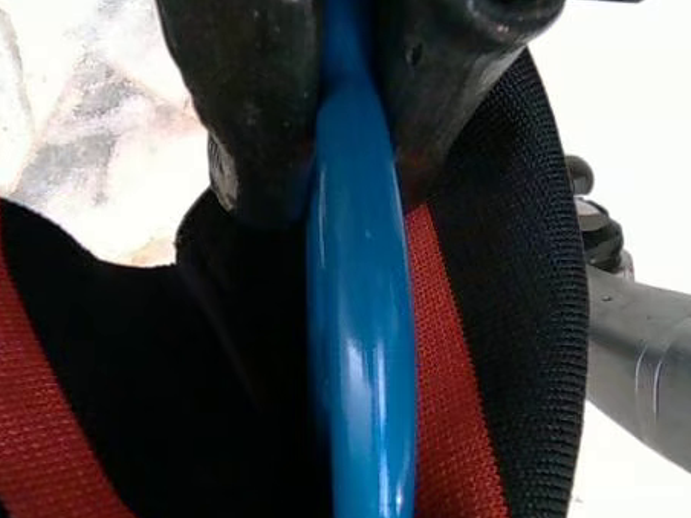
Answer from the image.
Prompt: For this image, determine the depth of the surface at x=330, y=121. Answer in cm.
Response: Approximately 6.1 cm.

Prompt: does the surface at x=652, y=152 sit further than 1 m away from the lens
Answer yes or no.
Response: No.

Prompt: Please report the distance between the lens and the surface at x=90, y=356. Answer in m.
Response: The camera is 0.084 m from the surface at x=90, y=356.

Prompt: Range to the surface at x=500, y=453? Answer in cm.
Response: Roughly 7.9 cm.

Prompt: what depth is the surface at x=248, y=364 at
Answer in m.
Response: 0.101 m from the camera.

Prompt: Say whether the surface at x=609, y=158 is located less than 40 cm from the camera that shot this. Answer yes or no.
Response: No.

